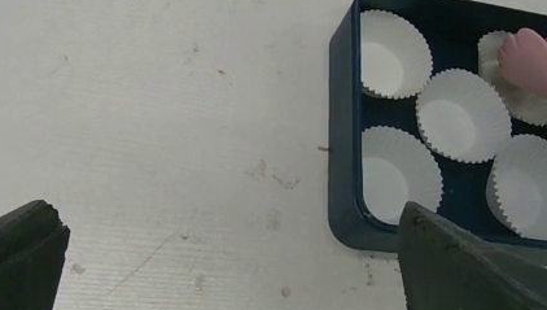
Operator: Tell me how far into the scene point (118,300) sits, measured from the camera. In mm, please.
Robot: 350 mm
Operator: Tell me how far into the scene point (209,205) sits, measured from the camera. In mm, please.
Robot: 385 mm
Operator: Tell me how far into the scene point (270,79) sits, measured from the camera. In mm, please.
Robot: 432 mm
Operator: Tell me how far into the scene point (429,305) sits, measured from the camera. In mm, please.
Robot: 124 mm
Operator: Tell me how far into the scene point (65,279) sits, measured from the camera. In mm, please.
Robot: 347 mm
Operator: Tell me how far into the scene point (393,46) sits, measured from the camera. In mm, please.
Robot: 448 mm
